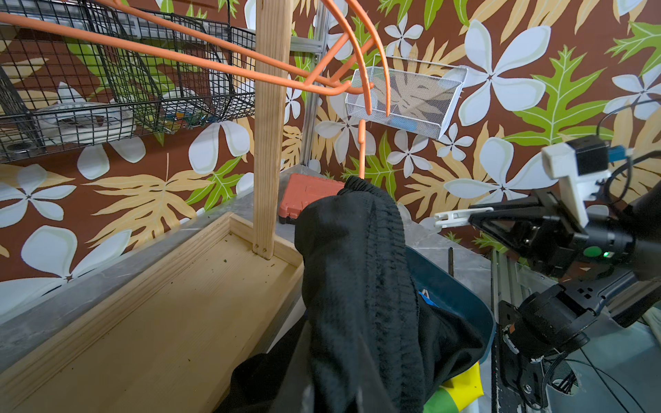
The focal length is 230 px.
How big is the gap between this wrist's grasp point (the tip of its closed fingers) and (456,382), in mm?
310

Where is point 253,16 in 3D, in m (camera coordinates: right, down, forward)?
(-0.173, -0.404, 0.530)

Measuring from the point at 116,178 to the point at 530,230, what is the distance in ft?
2.208

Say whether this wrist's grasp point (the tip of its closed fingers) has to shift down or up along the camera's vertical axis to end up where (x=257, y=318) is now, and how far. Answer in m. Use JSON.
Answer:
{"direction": "down", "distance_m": 0.145}

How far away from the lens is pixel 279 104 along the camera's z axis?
34.8 centimetres

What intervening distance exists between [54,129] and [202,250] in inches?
11.74

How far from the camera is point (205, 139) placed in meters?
0.560

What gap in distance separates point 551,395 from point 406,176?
1.876ft

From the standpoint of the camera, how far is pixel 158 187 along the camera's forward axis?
1.671ft

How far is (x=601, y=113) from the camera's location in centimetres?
49.6

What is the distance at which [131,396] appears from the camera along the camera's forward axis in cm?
31.4

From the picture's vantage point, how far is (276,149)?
1.271 feet

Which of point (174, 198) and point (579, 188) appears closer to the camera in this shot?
point (579, 188)

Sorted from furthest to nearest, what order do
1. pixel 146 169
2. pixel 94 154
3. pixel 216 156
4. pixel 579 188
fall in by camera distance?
1. pixel 216 156
2. pixel 146 169
3. pixel 94 154
4. pixel 579 188

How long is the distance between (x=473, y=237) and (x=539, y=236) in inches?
20.25

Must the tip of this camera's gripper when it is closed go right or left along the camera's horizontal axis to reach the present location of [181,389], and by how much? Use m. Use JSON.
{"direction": "left", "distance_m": 0.209}

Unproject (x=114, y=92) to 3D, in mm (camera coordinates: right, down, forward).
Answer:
(-351, -171, 377)

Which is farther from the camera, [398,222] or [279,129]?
[279,129]

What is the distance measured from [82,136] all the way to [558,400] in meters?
0.836

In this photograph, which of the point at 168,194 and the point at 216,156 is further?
the point at 216,156

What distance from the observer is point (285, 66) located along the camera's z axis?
0.841ft

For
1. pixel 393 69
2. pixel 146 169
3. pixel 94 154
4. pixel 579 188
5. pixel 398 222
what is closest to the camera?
pixel 398 222

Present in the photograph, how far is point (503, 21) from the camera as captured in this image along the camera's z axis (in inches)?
20.32

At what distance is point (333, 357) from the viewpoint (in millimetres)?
65

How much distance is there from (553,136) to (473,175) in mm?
184

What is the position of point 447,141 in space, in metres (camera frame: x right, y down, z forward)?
(0.346, -0.172, 0.675)

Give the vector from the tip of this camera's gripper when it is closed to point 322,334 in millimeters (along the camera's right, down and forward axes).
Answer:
(-2, -14, -26)
